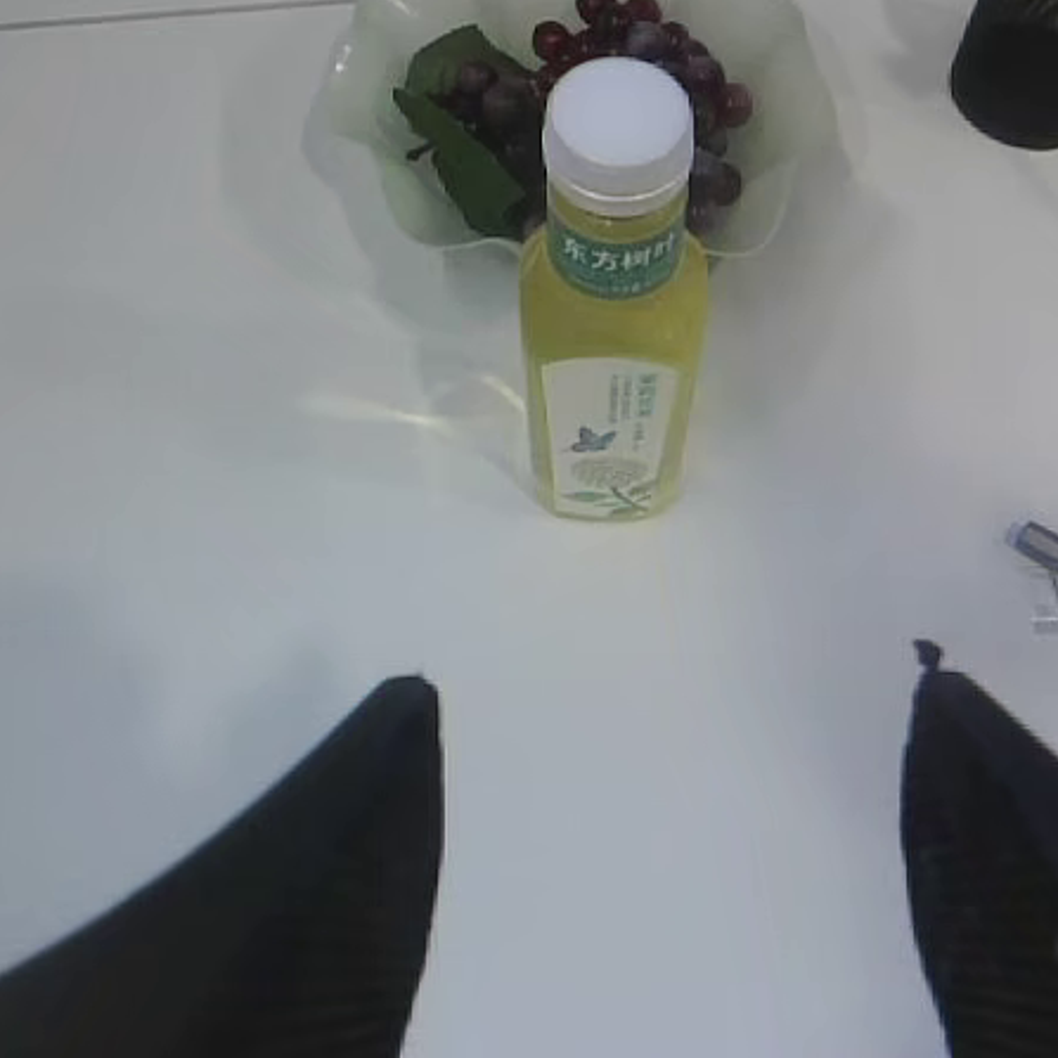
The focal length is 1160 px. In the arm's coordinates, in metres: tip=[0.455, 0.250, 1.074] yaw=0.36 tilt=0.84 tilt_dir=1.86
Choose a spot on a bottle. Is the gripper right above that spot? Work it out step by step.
Bottle: pixel (616, 271)
Spot straight below the gripper: (587, 960)
Offset right in the image ≈ -0.003 m
Offset up in the image ≈ 0.173 m
Image right, in the arm's axes = (cos(yaw), sin(yaw)) = (cos(0.36), sin(0.36)) = (0.936, 0.352)
Image up, in the arm's axes = (-sin(yaw), cos(yaw)) = (-0.352, 0.936)
Move = offset right · image right + offset up · image up = -0.003 · (0.936, 0.352) + 0.173 · (-0.352, 0.936) = (-0.064, 0.161) m
Goal = tip + move = (0.455, 0.250) + (-0.064, 0.161) = (0.391, 0.411) m
Distance to move = √((-0.064)² + 0.161²) = 0.173 m
Lined up (within 0.02 m)? 0.173 ≥ 0.02, so no
